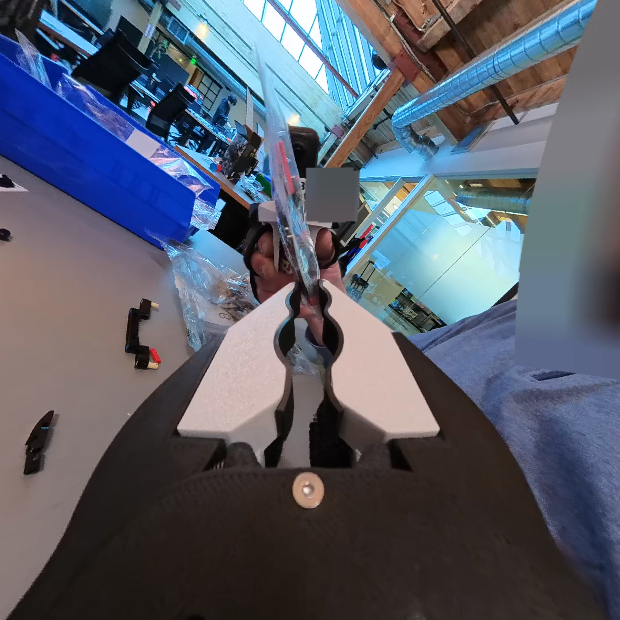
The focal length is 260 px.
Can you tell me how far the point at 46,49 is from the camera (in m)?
1.438

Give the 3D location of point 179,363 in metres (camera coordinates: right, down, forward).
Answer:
(-0.125, 0.051, 0.248)

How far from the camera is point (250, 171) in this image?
272.3 centimetres

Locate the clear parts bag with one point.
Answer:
(290, 214)

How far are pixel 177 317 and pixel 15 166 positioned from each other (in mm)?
272

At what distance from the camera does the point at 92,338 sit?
208 mm

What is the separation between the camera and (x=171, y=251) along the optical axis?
0.313m

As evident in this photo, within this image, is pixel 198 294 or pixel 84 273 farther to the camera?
pixel 198 294

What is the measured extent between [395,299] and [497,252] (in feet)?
7.603

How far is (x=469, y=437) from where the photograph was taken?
6.2 cm

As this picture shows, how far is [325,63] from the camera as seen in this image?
4918mm

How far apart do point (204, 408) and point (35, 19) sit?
2.267 feet

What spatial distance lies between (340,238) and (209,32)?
621.7 centimetres

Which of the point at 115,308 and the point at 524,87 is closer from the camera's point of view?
the point at 115,308

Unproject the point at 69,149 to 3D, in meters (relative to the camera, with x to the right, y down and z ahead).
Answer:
(-0.287, -0.191, 0.310)

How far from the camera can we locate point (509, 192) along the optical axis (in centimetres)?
332.2

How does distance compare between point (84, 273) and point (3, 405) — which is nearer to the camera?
point (3, 405)

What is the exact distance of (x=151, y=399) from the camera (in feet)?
0.232
